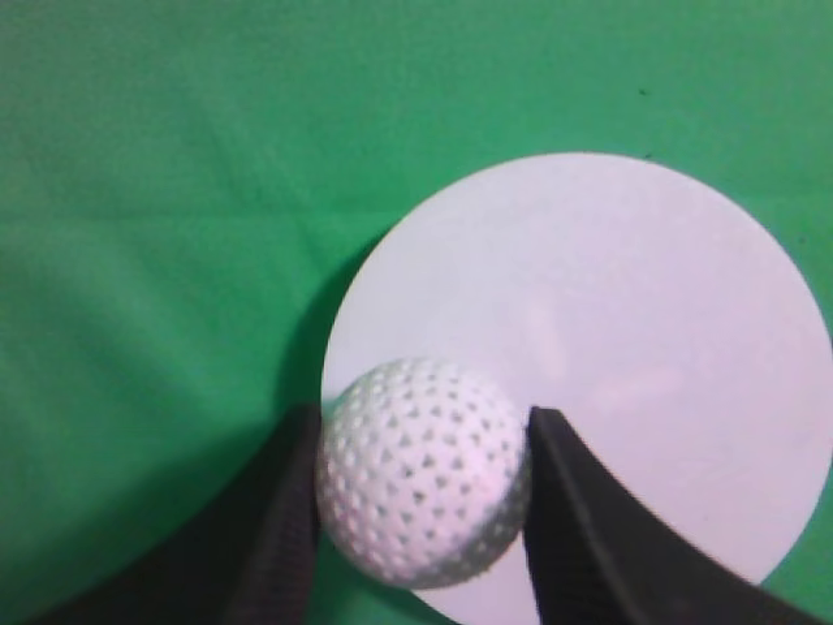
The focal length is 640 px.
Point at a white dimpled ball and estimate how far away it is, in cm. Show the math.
Position in the image: (423, 473)
Edges: (423, 358), (423, 589)
Size in the image = 589 - 358 = 231 px
True size ~ 3.7 cm
Depth = focal length * true size / size in the image = 640 * 3.7 / 231 = 10.3 cm
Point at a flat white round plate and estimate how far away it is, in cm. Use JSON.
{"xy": [612, 339], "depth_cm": 15.6}
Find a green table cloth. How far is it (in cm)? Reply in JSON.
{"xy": [158, 235], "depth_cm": 19.5}
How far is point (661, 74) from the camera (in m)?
0.157
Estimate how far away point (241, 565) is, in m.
0.069
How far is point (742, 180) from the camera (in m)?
0.153
